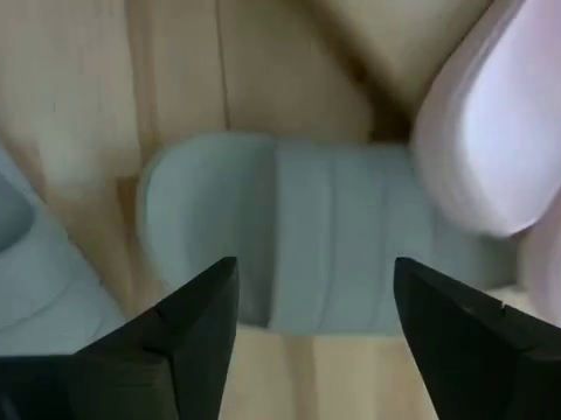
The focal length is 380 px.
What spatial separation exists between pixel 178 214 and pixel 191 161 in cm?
2.5

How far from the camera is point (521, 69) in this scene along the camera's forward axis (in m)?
0.169

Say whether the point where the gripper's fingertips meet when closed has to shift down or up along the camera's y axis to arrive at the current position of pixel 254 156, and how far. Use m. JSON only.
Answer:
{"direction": "up", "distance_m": 0.043}

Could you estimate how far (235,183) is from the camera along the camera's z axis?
182 millimetres

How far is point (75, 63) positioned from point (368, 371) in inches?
9.75

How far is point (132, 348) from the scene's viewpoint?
0.202 feet

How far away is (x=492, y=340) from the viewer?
0.206 ft

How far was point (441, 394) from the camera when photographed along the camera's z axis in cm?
8.1

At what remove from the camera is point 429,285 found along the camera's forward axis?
0.274 ft

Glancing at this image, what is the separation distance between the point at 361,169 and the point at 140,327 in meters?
0.134

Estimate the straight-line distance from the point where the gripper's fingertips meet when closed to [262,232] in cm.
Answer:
7.9

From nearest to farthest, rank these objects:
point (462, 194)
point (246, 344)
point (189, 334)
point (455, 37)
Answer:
point (189, 334) < point (462, 194) < point (455, 37) < point (246, 344)

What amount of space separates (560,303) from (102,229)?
0.244 meters

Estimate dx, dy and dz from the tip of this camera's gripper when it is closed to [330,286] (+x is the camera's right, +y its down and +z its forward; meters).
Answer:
(0.010, 0.017, 0.066)

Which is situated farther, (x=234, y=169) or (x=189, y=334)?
(x=234, y=169)

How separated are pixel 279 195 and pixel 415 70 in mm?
92

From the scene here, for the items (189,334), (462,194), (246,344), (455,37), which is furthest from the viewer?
(246,344)

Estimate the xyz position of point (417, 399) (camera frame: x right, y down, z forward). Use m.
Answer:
(0.099, 0.136, 0.270)

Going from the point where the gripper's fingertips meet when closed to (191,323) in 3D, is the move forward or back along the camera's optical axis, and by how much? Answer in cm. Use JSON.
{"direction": "back", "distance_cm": 3.9}

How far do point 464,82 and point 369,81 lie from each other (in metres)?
0.067

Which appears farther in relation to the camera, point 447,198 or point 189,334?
point 447,198

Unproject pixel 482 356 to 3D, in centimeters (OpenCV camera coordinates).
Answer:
(3.6, 2.6, 6.6)

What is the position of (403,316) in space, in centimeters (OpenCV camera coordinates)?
(3.2, 2.8, 9.8)

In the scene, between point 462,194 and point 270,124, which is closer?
point 462,194

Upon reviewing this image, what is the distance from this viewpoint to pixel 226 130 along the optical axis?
0.204 meters

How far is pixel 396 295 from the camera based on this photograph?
0.104 metres

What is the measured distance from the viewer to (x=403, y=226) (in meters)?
0.176
